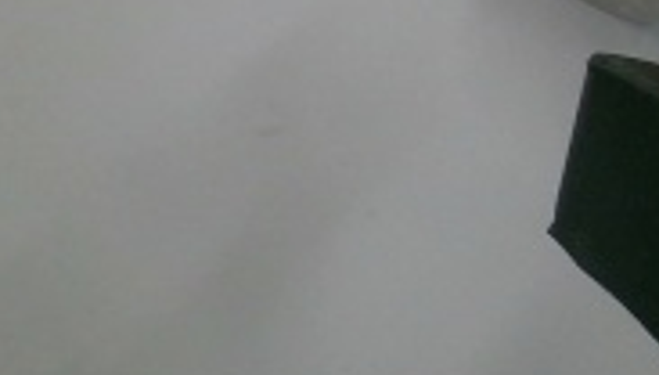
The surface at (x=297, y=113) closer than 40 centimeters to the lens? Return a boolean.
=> true
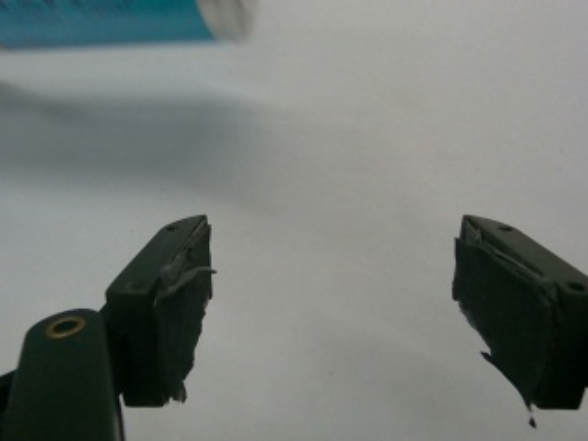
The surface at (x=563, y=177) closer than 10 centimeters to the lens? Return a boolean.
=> false
